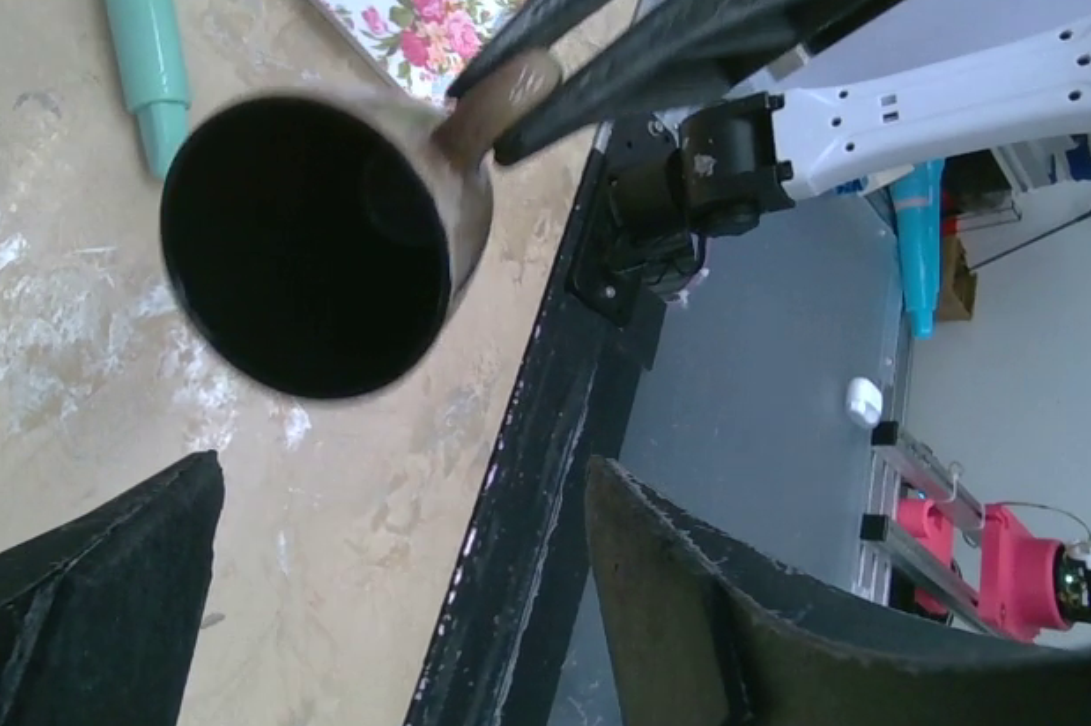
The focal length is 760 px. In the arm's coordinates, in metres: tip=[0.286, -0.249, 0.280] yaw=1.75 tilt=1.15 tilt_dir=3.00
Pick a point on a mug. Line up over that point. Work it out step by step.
Mug: at (325, 191)
Where the gripper would land: (94, 486)
Gap right in the image ≈ 0.001 m
Gap up in the image ≈ 0.072 m
Image right, in the arm's axes = (cos(yaw), sin(yaw)) = (cos(1.75), sin(1.75)) = (-0.178, 0.984)
Image up, in the arm's axes = (-sin(yaw), cos(yaw)) = (-0.984, -0.178)
Move = gap right × image right + gap up × image up = 0.001 × (-0.178, 0.984) + 0.072 × (-0.984, -0.178) = (-0.071, -0.012) m
New position = tip + move = (0.286, -0.249) + (-0.071, -0.012) = (0.215, -0.261) m
Distance to move = √((-0.071)² + (-0.012)²) = 0.072 m
Lined up before moving (within 0.02 m)? 0.072 ≥ 0.02, so no
